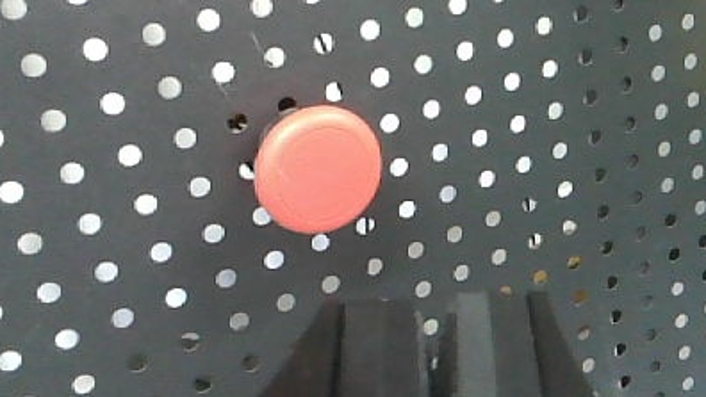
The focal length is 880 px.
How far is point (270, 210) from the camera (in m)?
0.253
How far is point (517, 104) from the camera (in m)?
0.303
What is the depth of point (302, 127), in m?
0.251
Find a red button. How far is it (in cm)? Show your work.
Location: (320, 170)
Edges: (289, 228), (346, 109)
Apparent size = √((346 - 289)² + (228 - 109)²) = 132 px
Real size ≈ 3.8 cm
Distance from the camera = focal length × real size / apparent size = 880 × 3.8 / 132 = 25.3 cm
